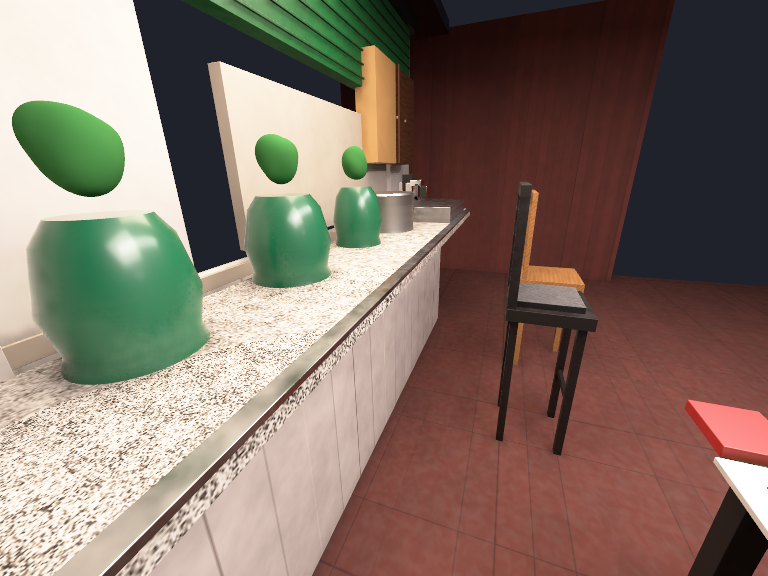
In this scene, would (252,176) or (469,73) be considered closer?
(252,176)

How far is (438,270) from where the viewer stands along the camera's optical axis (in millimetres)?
2968

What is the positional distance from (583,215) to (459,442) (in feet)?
11.554

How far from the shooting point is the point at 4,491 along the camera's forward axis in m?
0.349

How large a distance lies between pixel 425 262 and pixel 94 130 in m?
1.088

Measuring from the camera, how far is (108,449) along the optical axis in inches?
15.74

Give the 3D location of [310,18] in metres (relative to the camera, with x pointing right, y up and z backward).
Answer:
(-0.375, 1.375, -1.632)

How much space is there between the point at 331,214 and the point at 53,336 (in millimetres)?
1666

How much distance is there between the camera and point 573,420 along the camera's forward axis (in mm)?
1858

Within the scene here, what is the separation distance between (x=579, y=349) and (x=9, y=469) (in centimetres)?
168.2

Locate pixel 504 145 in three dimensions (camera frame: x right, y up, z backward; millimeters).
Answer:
(1518, 1795, -4031)

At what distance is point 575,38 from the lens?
347.2 centimetres

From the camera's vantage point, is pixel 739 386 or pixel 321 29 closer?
pixel 321 29

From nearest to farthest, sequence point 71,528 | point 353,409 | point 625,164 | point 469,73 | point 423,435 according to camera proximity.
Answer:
point 71,528, point 353,409, point 423,435, point 625,164, point 469,73

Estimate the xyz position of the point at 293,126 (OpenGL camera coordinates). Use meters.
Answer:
(-0.459, 0.819, -1.622)

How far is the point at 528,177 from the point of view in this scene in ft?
13.299

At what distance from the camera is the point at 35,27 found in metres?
0.768

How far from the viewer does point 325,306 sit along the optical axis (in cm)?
81.6

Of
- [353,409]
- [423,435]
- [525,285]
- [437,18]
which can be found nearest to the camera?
[353,409]

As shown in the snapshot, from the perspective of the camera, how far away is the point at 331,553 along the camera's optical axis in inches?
48.60

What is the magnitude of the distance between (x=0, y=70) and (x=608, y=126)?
15.300 feet

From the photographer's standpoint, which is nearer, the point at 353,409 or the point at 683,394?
the point at 353,409

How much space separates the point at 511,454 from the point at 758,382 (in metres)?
1.934
